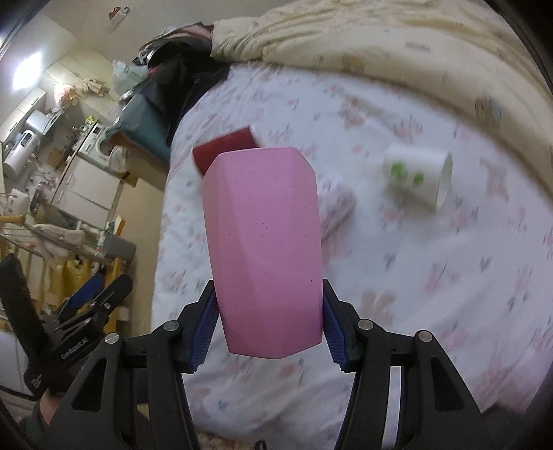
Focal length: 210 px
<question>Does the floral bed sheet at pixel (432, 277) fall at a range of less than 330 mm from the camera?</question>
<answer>yes</answer>
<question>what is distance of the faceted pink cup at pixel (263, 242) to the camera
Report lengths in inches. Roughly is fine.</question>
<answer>3 in</answer>
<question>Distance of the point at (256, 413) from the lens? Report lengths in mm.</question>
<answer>197 mm</answer>
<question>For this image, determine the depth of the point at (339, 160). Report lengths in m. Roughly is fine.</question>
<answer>0.31 m</answer>
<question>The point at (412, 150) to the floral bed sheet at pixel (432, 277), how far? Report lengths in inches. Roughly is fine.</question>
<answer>6 in</answer>
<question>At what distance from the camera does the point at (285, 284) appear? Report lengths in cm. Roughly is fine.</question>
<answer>8 cm</answer>
